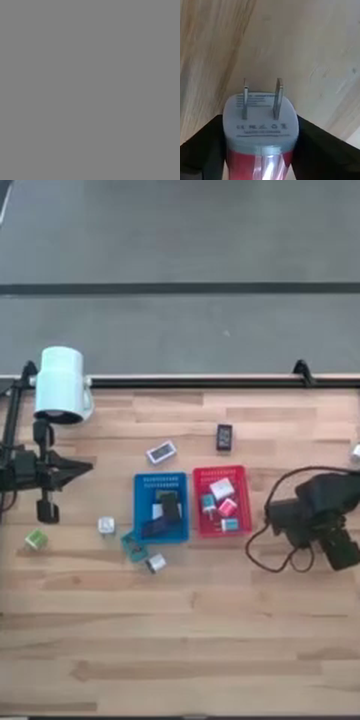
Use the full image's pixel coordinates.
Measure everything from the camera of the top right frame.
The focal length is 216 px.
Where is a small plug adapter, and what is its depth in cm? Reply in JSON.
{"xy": [260, 140], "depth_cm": 8.2}
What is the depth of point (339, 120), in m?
0.126
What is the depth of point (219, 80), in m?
0.113
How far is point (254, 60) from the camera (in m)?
0.105
